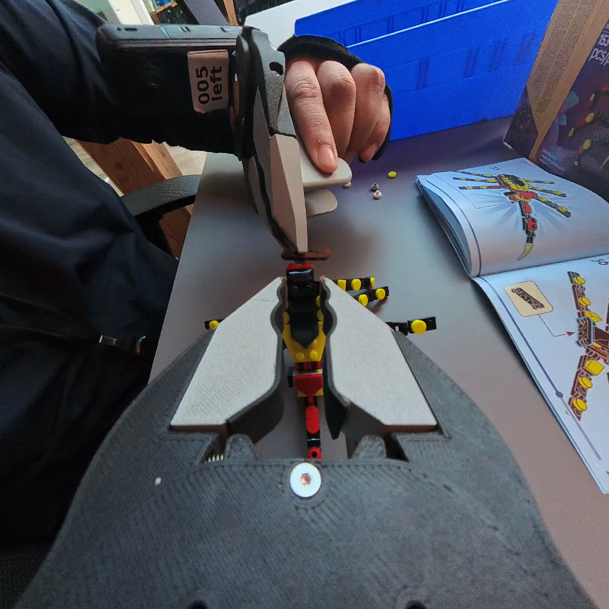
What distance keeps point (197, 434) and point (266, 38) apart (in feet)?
0.686

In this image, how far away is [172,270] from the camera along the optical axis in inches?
14.48

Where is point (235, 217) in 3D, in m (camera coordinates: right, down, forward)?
(-0.083, -0.105, 0.310)

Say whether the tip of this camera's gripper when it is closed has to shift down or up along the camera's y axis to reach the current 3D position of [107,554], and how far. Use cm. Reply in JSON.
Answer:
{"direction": "down", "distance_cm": 5.4}

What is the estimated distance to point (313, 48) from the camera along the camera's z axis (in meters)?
0.171

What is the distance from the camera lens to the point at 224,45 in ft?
0.585

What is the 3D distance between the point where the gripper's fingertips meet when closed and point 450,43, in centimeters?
29.5

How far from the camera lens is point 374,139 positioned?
0.192m

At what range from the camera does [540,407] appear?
0.469 ft

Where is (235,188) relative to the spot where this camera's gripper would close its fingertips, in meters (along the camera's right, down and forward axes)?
(-0.094, -0.144, 0.196)

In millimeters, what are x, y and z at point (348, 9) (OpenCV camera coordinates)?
(64, -425, 368)

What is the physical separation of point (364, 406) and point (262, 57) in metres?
0.181

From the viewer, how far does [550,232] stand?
184 millimetres

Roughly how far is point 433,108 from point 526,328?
0.914 feet

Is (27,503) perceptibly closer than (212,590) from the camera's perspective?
No

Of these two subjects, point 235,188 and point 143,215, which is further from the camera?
point 143,215

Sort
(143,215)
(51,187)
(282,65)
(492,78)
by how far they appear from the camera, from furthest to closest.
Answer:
(143,215), (492,78), (51,187), (282,65)

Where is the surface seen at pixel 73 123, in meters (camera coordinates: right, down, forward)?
(-0.258, -0.202, 0.285)

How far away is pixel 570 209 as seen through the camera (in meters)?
0.188

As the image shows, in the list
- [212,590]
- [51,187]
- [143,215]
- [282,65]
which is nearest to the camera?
[212,590]

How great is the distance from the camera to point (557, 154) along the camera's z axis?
0.732 feet

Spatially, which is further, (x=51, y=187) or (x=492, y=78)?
(x=492, y=78)

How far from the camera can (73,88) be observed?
264 mm

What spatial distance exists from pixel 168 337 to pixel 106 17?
4.931 meters

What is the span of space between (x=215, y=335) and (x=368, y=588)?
0.246ft

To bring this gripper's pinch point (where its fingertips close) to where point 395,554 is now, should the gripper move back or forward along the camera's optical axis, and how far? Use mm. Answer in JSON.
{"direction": "back", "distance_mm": 112}

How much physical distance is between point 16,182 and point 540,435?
405 mm
